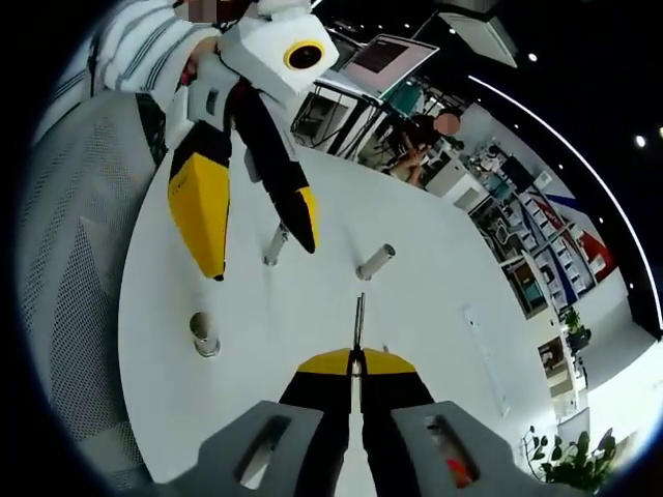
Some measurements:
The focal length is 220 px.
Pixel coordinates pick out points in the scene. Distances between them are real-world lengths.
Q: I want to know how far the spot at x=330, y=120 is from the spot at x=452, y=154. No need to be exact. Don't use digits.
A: eighty-five inches
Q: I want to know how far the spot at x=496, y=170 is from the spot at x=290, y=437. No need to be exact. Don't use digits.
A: one hundred eighty-four inches
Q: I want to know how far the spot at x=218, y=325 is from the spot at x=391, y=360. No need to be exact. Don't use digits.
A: seven inches
